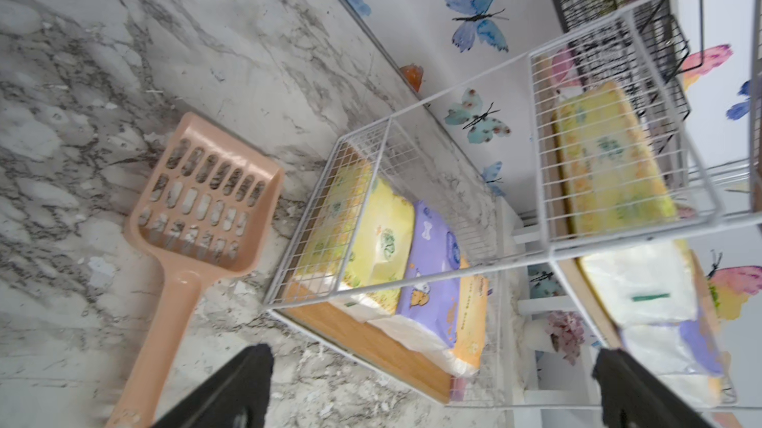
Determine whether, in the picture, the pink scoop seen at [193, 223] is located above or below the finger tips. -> above
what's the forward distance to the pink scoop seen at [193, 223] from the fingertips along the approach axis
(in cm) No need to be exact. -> approximately 15 cm
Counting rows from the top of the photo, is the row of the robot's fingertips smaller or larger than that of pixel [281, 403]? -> smaller
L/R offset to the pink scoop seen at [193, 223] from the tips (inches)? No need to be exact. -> 7 in left
